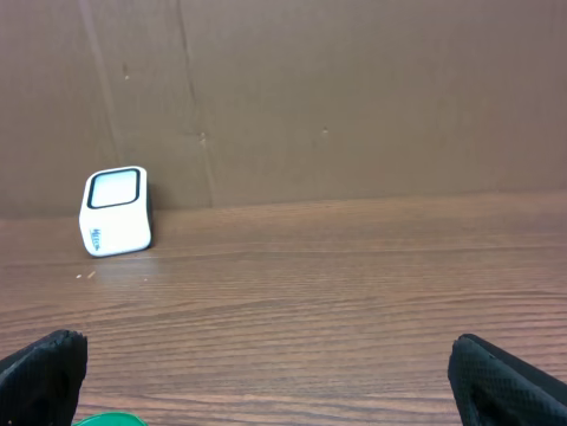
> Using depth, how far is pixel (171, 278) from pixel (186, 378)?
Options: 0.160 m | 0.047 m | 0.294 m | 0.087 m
0.160 m
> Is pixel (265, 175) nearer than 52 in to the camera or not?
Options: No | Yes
Yes
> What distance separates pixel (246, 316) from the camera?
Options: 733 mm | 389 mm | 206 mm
389 mm
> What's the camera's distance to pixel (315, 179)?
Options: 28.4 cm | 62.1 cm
62.1 cm
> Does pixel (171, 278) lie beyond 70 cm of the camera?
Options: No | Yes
No
